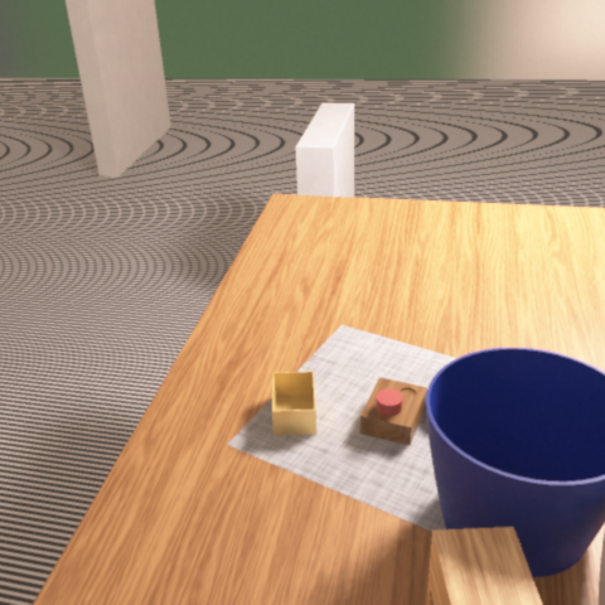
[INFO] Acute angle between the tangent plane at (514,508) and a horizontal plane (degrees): 82
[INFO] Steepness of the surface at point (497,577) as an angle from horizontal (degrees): 0
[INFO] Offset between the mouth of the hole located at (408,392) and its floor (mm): 3
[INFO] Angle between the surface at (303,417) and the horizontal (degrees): 90
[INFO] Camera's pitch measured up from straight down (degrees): 58
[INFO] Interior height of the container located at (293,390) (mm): 41
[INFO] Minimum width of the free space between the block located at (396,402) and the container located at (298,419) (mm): 58
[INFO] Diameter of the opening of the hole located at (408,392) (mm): 22
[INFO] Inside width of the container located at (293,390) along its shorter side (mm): 55
